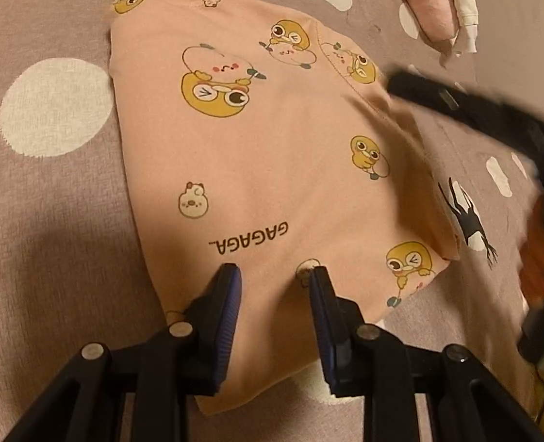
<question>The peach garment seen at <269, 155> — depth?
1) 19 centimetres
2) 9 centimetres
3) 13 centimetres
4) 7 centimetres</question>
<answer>3)</answer>
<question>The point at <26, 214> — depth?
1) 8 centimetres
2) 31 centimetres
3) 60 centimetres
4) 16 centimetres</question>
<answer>1)</answer>
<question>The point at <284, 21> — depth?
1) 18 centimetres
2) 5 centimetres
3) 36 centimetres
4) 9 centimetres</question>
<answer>1)</answer>
